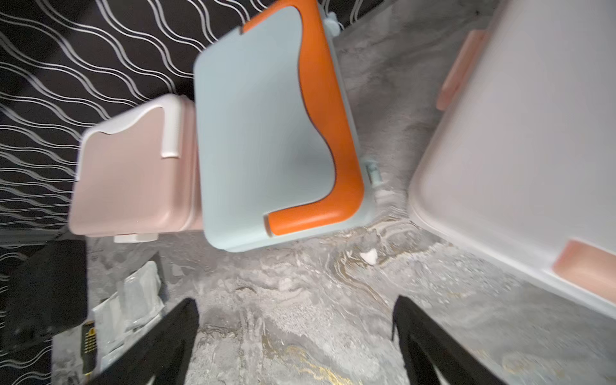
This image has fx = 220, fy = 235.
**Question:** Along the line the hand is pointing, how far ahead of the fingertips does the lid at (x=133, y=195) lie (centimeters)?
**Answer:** 15.3 cm

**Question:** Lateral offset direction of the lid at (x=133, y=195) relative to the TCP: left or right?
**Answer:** left

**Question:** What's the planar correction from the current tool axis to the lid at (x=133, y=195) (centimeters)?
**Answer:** left 19.0 cm / down 3.0 cm

